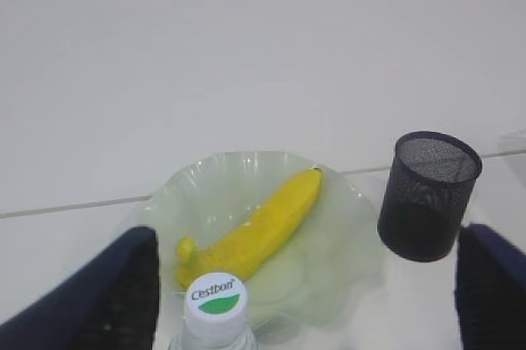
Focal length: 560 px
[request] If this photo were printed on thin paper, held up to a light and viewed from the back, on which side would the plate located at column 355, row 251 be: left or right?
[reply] Left
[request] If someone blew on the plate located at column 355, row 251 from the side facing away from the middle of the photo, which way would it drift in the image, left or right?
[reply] Left
